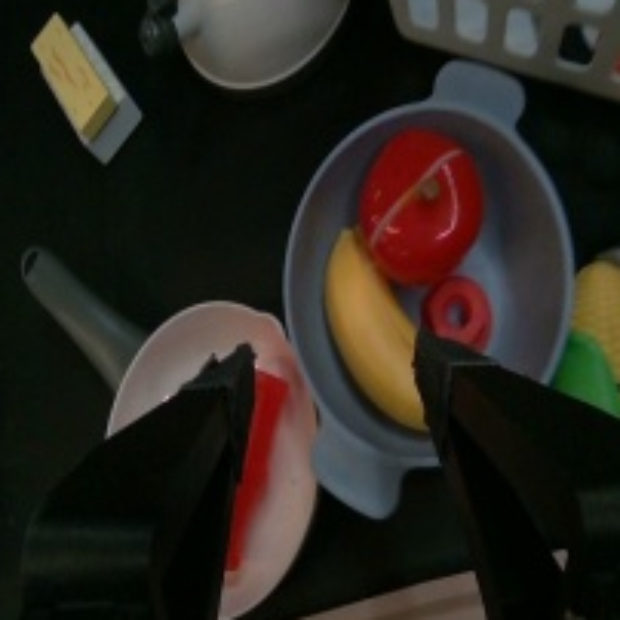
depth of the spot at pixel (53, 606)
Answer in cm.
Approximately 7 centimeters.

Determine whether the spot at pixel (81, 477) is located at a distance greater than 20 centimeters from the camera. True or false?
False.

In this photo, does the spot at pixel (170, 474) lie less than 6 centimeters from the point the shot was taken from? True or false?
False.

